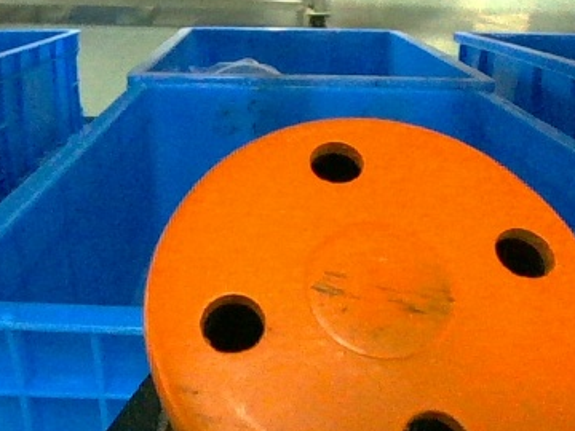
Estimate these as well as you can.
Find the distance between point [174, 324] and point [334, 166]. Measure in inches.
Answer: 1.0 in
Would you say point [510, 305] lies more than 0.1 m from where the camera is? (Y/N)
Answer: N
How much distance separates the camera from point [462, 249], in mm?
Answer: 64 mm
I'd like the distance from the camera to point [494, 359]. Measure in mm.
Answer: 62 mm
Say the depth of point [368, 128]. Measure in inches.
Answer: 2.8 in
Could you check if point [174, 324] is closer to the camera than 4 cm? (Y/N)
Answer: N
